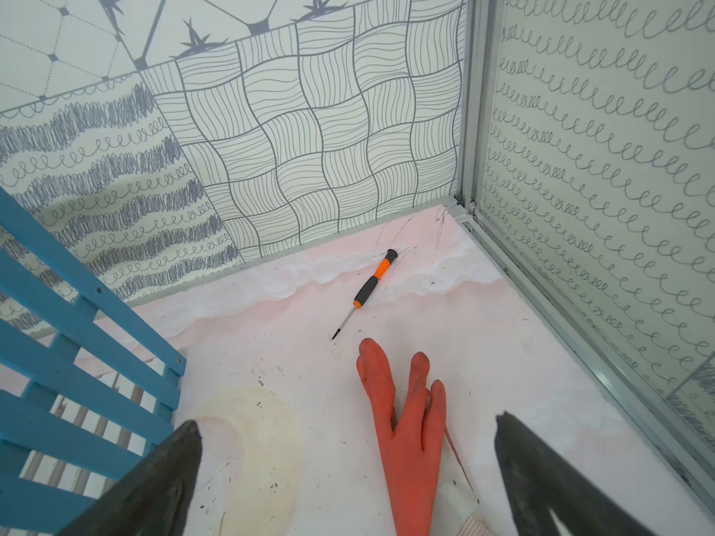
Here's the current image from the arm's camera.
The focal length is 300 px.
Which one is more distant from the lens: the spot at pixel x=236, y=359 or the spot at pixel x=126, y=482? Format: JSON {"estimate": "spot at pixel x=236, y=359"}
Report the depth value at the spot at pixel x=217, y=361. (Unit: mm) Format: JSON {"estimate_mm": 364}
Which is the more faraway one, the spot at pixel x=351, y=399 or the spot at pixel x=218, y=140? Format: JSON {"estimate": "spot at pixel x=218, y=140"}
